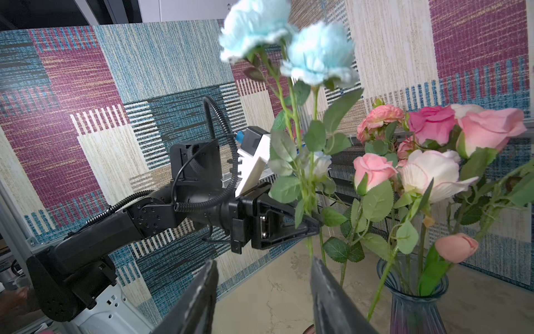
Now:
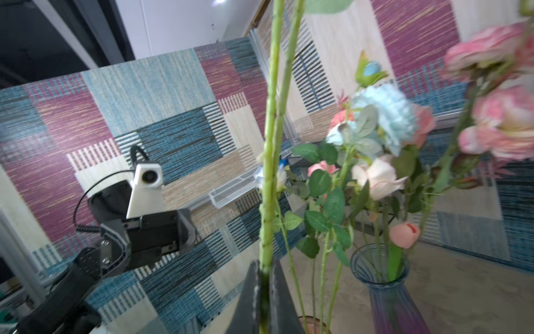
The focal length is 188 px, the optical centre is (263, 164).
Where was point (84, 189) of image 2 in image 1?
[86, 155]
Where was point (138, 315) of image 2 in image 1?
[132, 294]
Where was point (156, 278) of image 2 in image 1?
[153, 258]
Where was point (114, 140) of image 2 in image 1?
[123, 107]
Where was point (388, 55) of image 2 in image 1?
[436, 53]
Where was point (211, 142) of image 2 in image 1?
[225, 124]
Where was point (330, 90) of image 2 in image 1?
[360, 85]
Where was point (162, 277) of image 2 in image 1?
[159, 258]
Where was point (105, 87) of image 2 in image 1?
[118, 47]
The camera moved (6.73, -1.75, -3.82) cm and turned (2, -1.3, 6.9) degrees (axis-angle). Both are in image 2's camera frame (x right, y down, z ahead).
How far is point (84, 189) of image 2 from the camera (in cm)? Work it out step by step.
In image 1: (86, 155)
Lens distortion: small
Corrected for the turn = (86, 155) rotated by (-2, 1.3, -6.9) degrees = (94, 182)
Disparity in x = 94 - 84 = 10 px
Pixels from centre = 94 - 263 = -169 px
Depth = (focal length * move right - pixels from centre * move ahead) / disparity = (188 * 6.73 - (-169) * (-3.82)) / 10 = (1265.24 - 645.58) / 10 = 619.66 / 10 = 62.0 cm
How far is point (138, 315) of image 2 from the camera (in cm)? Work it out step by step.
In image 1: (132, 294)
Lens distortion: small, but non-square pixels can throw off triangulation
Depth by eye ~ 67.2 cm
